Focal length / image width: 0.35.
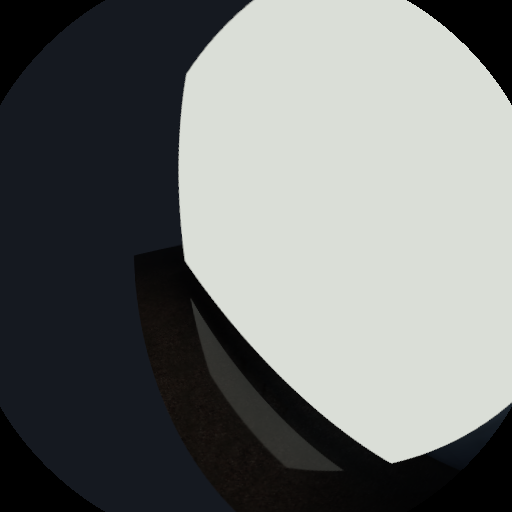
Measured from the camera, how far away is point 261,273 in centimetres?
97.9

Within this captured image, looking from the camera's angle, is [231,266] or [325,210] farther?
[231,266]

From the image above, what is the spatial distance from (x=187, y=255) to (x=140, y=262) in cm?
161.2

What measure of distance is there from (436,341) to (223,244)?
4.320 ft

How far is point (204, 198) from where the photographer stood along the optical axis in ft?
4.684

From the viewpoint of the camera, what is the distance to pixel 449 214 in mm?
247

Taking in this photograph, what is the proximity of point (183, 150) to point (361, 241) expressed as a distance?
2.089 metres

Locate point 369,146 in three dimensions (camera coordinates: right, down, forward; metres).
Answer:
(0.331, -0.319, 0.380)

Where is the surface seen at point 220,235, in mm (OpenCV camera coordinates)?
(-264, -152, 1307)

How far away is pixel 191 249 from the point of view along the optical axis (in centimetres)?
210.1

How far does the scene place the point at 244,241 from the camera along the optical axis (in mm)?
1049

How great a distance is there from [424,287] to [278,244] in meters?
0.619

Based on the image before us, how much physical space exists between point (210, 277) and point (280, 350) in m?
1.010

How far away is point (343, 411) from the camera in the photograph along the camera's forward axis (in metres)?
0.627

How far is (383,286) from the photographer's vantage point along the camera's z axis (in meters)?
0.451

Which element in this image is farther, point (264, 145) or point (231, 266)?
point (231, 266)

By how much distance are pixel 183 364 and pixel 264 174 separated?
67.54 inches

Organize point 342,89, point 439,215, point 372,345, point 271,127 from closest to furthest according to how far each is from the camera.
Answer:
point 439,215 → point 342,89 → point 372,345 → point 271,127

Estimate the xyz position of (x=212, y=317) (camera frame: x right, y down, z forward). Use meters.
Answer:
(-0.527, 0.746, 2.042)

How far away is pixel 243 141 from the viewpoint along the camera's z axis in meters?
0.838

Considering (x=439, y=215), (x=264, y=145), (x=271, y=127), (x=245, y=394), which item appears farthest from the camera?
(x=245, y=394)

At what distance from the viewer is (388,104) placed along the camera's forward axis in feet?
0.896

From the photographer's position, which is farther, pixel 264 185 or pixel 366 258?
pixel 264 185
